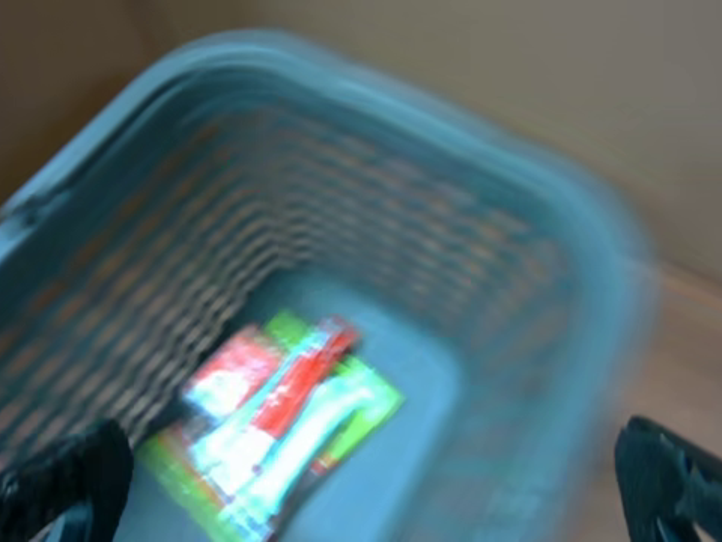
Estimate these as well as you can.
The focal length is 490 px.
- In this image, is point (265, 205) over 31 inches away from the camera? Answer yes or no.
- No
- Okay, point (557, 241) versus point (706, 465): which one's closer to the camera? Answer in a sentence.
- The nearer one is point (706, 465).
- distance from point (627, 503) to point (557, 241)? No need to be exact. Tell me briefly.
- About 7 inches apart.
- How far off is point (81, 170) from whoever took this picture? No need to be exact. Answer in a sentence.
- The camera is 10 inches from point (81, 170).
